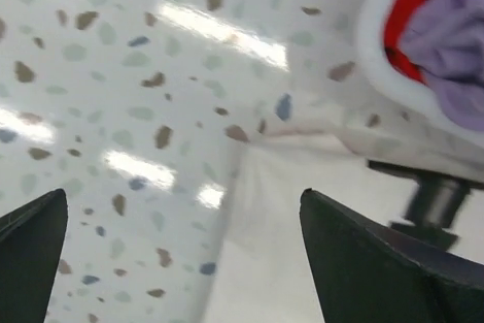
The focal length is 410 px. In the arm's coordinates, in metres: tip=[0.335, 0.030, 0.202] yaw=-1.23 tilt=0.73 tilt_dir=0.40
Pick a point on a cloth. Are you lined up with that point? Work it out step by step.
Cloth: pixel (456, 36)
Spot straight below the gripper: (198, 138)
Offset right in the picture ≈ 0.144 m
Offset up in the picture ≈ 0.069 m
Picture right, in the arm's axes = (cos(yaw), sin(yaw)) = (cos(-1.23), sin(-1.23)) = (0.334, -0.942)
Picture up, in the arm's axes = (-sin(yaw), cos(yaw)) = (0.942, 0.334)
Move = offset right × picture right + offset up × picture up = 0.144 × (0.334, -0.942) + 0.069 × (0.942, 0.334) = (0.113, -0.113) m
Target = tip + move = (0.335, 0.030) + (0.113, -0.113) = (0.448, -0.083) m
Length of the move = √(0.113² + (-0.113)²) = 0.160 m
Lined up (within 0.02 m)? 0.160 ≥ 0.02, so no
